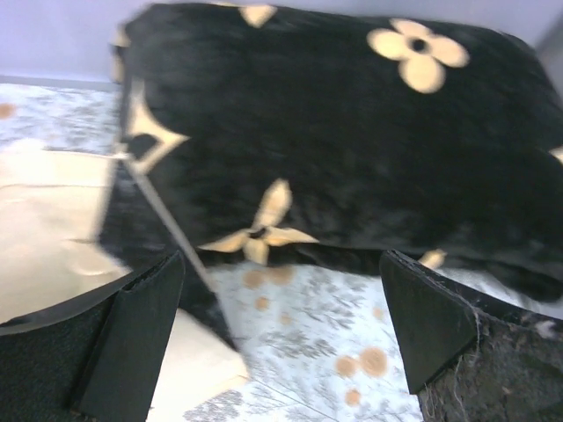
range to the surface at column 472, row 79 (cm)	37.2
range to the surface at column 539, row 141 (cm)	37.6
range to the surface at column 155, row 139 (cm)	35.1
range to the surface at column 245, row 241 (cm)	43.2
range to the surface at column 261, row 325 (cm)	48.4
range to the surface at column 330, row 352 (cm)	47.7
